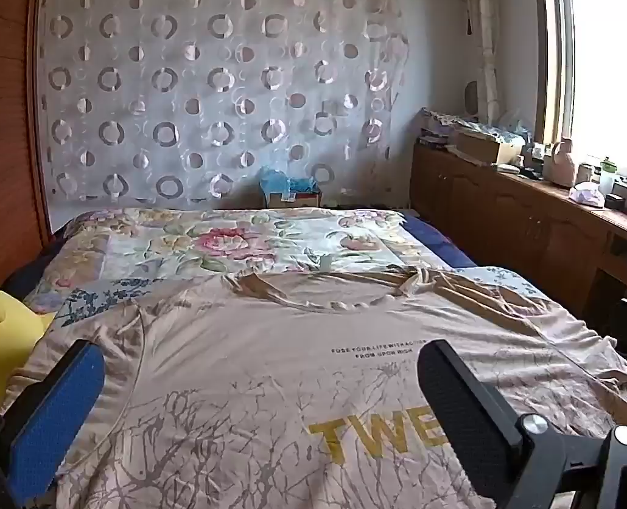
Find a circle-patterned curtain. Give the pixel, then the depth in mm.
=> (208,86), 1806 mm
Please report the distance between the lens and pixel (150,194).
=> I'd say 1926 mm.
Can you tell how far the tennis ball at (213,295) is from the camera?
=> I can't see the tennis ball here.
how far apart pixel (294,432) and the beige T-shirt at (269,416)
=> About 25 mm.
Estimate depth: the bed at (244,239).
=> The depth is 1203 mm.
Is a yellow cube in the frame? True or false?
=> false
